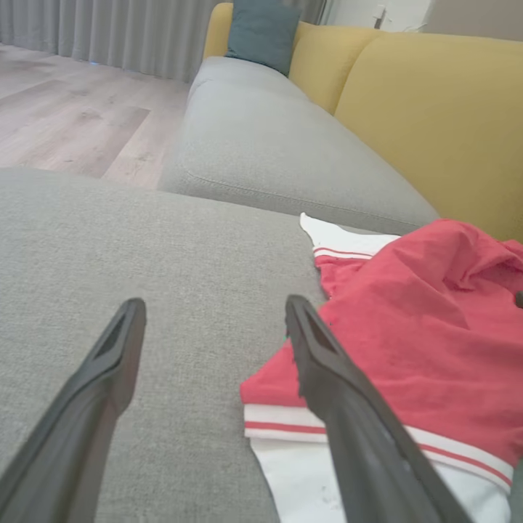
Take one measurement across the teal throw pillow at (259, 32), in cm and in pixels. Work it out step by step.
Real span ~ 43.7 cm
Endpoints: (230, 27), (294, 40)
Span in the image = sqrt((294 - 230)**2 + (40 - 27)**2) = 65 px
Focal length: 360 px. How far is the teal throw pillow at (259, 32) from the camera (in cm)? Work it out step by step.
Distance = focal length * real span / span in the image = 360 * 43.7 / 65 = 242.0 cm
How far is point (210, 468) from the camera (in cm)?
17.9
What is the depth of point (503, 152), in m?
0.63
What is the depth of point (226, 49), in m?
2.42
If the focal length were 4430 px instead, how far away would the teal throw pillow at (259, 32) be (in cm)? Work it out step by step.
Distance = focal length * real span / span in the image = 4430 * 43.7 / 65 = 2978.3 cm
